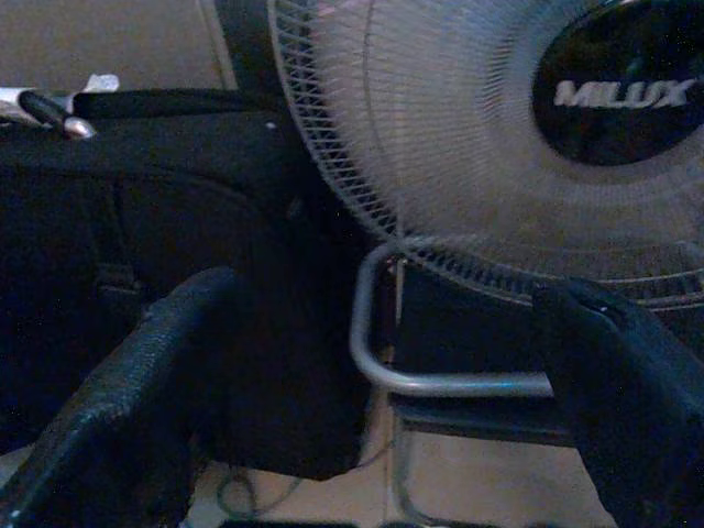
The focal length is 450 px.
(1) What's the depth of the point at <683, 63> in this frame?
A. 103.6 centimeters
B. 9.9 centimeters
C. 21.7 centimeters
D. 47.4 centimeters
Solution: C
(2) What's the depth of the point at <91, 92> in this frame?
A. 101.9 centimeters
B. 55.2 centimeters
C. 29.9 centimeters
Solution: B
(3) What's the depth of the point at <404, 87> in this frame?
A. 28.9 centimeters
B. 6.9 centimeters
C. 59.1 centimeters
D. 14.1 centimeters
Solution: A
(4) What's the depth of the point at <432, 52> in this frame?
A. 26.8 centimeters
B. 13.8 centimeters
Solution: A
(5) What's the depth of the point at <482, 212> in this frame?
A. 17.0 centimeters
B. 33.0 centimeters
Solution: B
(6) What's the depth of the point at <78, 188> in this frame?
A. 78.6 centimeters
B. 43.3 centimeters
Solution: B
